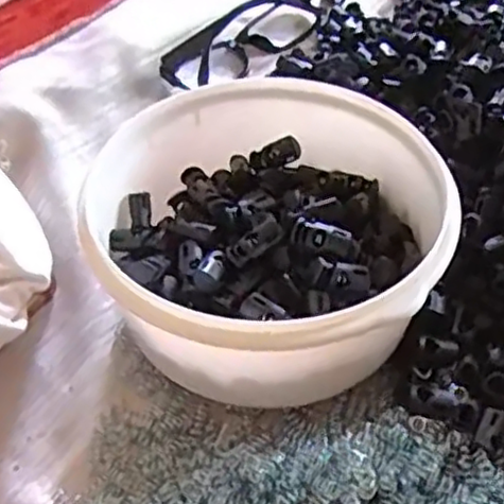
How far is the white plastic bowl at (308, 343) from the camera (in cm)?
34.6
